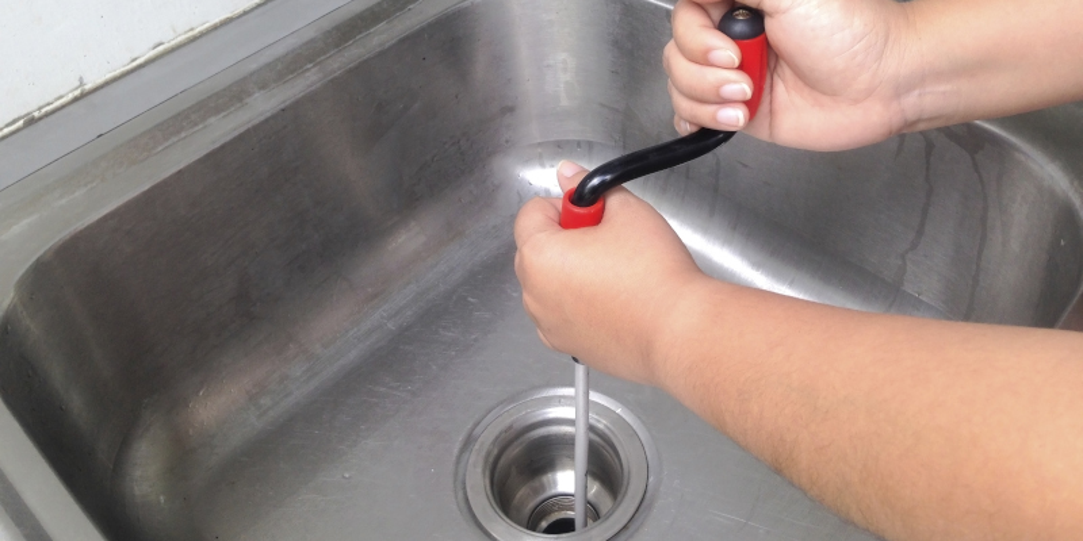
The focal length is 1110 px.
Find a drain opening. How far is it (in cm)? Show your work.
Pixel: (551, 469)
Opposite edges: (489, 472), (623, 465)
Size in the image = √((623 - 489)² + (472 - 465)²) = 134 px
True size ≈ 8.2 cm
Depth = focal length · true size / size in the image = 1110 · 8.2 / 134 = 67.9 cm
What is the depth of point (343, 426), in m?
0.663
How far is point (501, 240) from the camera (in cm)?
76.0
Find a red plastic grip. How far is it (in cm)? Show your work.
Pixel: (754, 66)
Opposite edges: (753, 38), (754, 116)
Size in the image = √((754 - 753)² + (116 - 38)²) = 78 px
True size ≈ 3.8 cm
Depth = focal length · true size / size in the image = 1110 · 3.8 / 78 = 54.1 cm
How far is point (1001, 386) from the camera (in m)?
0.377
